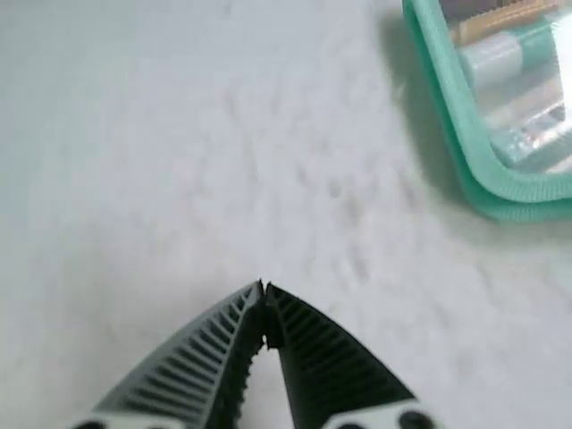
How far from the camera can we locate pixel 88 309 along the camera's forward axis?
18.7 cm

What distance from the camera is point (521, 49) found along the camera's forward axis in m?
0.181

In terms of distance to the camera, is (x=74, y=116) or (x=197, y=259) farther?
(x=74, y=116)

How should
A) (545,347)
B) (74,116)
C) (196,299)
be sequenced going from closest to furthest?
(545,347)
(196,299)
(74,116)

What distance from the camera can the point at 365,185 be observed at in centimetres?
17.7

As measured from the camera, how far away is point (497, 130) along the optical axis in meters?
0.171

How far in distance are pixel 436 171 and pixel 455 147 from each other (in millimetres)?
12

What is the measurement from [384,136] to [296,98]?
0.049 metres

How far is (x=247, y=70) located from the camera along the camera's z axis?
0.705ft

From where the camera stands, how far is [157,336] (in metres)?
0.174

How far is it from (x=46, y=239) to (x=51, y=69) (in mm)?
115

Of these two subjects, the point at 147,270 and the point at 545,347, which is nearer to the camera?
the point at 545,347

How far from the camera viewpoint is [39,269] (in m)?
0.201

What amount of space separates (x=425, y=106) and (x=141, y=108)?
0.148 meters

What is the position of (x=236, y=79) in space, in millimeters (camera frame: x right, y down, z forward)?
(-27, -74, 214)

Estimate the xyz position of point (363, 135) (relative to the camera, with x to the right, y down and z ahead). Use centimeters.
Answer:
(3.5, -3.8, 18.5)

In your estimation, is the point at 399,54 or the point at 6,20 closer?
the point at 399,54

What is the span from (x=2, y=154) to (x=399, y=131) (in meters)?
0.223

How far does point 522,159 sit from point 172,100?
0.561 feet

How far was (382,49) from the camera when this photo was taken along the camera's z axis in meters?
0.200

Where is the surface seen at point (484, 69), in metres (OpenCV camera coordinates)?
(0.089, -0.067, 0.182)

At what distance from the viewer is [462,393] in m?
0.141

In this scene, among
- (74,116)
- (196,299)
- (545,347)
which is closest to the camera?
(545,347)
